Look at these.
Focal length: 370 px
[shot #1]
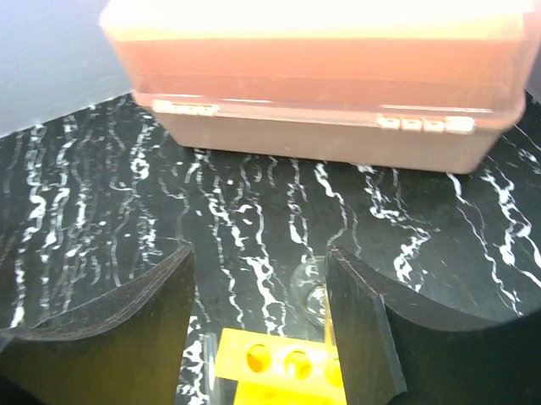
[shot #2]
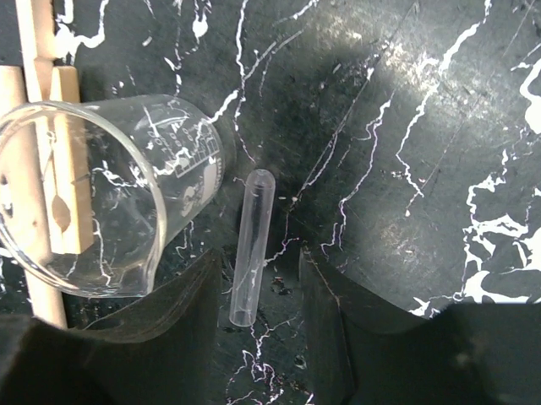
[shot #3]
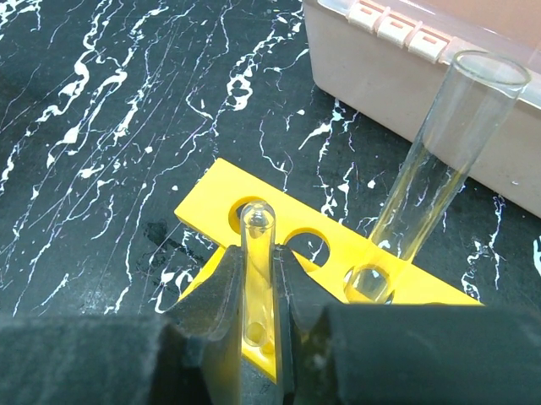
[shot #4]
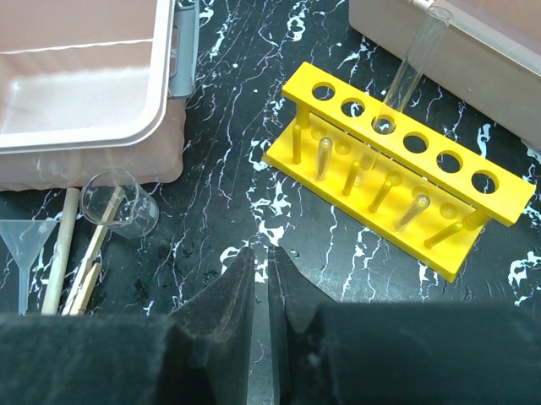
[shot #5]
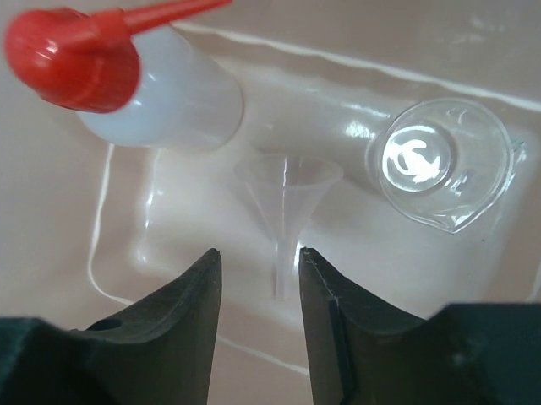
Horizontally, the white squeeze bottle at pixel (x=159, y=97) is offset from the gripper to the left.
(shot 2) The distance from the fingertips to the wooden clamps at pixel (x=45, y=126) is 4.0 in.
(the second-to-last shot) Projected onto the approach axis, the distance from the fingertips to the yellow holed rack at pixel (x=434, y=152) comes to 5.9 in.
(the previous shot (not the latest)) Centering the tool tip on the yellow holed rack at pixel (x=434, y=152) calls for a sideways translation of 6.0 in to the right.
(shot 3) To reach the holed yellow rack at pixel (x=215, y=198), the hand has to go left.
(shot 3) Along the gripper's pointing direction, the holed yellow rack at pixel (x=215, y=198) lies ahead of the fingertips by 1.5 in.
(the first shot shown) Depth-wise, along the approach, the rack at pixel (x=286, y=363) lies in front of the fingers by 0.3 in.
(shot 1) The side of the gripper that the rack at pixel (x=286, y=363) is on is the right.
